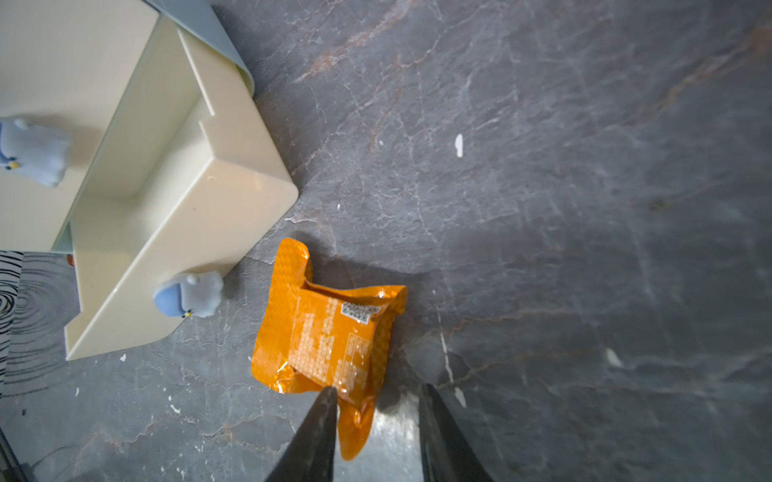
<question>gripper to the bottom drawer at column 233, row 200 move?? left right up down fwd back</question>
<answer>That's 6.8cm to the left, 4.7cm up and 5.7cm forward.</answer>
